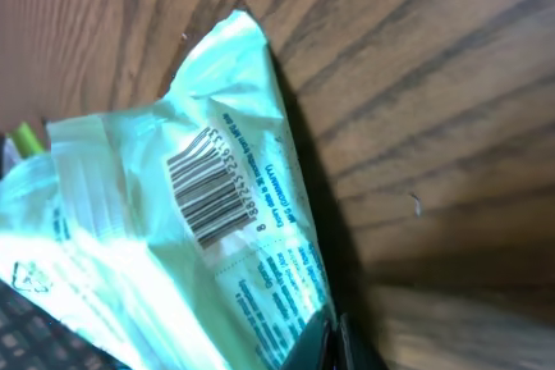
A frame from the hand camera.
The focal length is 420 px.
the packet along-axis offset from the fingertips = 1.4 centimetres
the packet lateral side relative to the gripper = left
